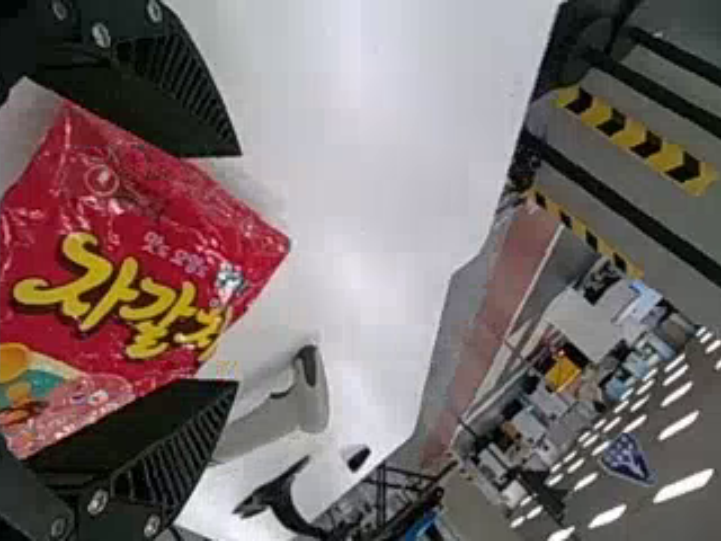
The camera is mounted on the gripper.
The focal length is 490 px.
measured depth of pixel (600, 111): 2.2 m
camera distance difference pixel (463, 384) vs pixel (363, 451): 4.6 m
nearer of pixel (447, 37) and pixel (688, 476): pixel (447, 37)
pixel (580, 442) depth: 10.5 m
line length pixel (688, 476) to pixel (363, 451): 6.3 m
